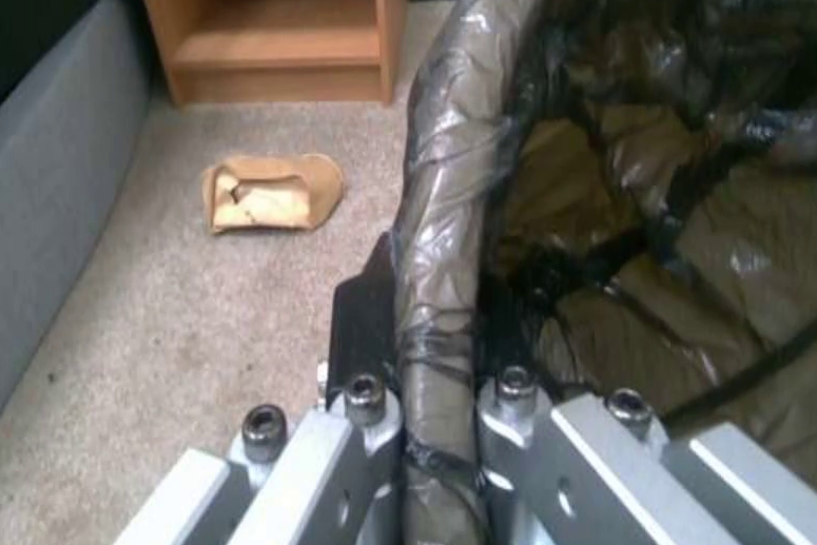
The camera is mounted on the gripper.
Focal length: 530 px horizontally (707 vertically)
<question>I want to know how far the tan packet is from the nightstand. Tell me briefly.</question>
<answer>Estimated: 30.2 centimetres.</answer>
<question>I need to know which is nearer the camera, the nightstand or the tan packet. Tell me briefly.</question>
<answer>The tan packet sits closer.</answer>
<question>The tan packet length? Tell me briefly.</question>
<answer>close to 20.2 centimetres</answer>
